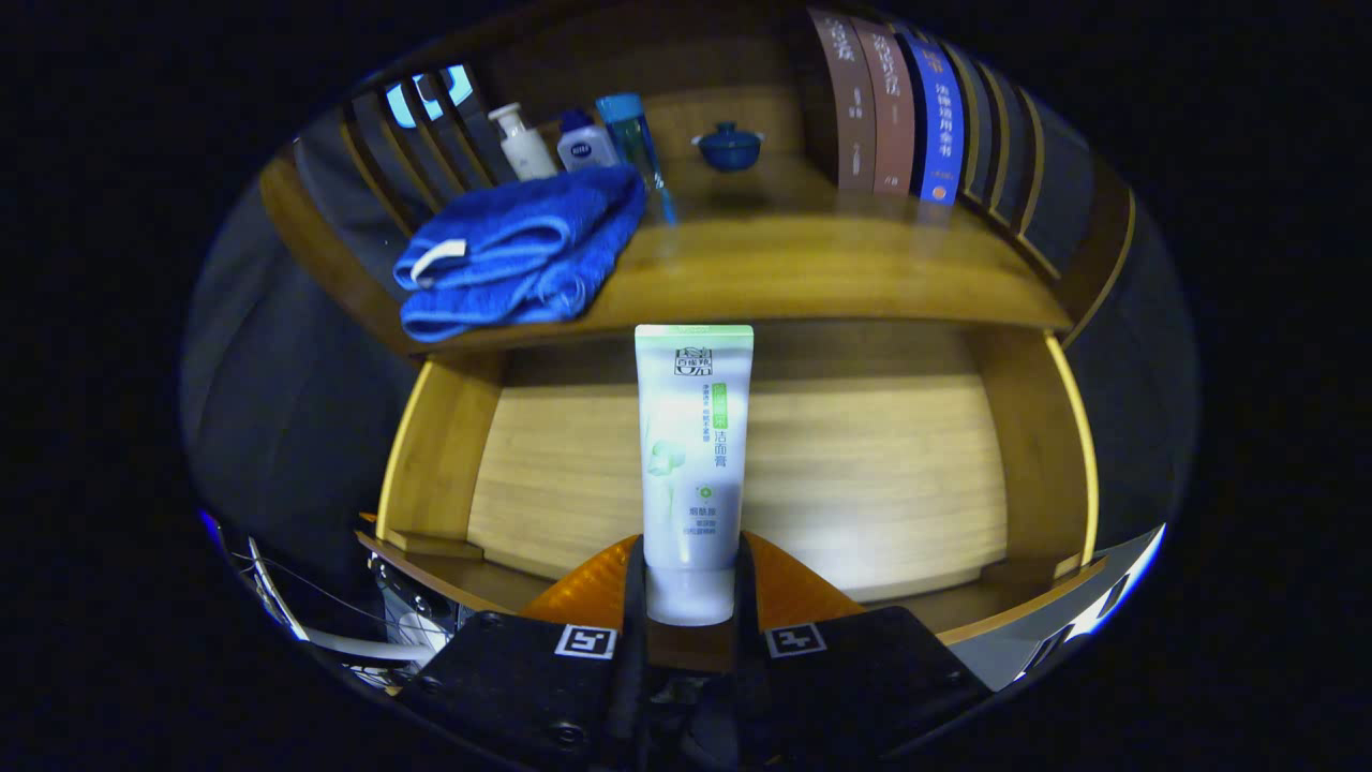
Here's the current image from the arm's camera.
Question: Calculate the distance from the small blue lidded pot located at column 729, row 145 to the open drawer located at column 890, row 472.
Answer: 14.0 inches

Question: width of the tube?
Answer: 1.4 inches

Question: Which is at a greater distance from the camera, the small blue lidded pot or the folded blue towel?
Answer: The small blue lidded pot

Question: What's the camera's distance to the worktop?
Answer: 7.4 inches

